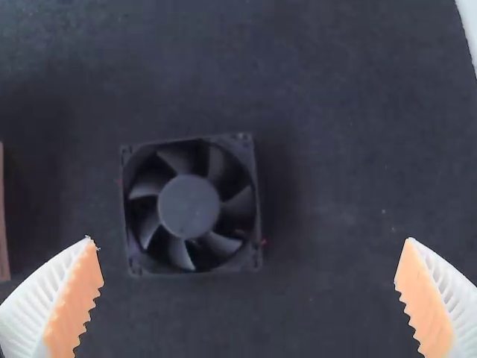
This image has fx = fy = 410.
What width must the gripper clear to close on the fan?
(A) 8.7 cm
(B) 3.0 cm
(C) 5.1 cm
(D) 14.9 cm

(A) 8.7 cm

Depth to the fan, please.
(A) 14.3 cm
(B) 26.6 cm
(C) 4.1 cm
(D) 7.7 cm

(B) 26.6 cm

